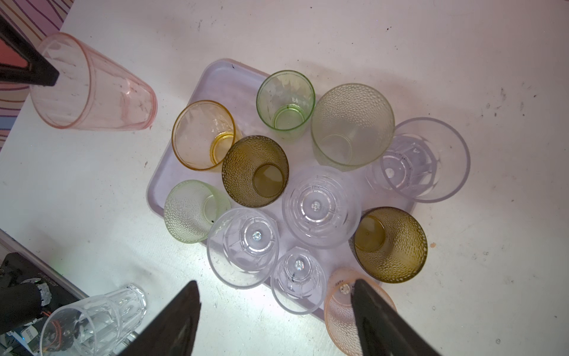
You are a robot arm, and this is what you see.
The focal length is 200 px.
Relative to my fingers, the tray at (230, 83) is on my left.
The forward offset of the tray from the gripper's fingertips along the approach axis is 0.320 m.
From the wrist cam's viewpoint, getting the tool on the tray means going up.
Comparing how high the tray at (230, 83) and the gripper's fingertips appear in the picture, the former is higher.
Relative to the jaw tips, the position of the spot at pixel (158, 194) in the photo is higher.
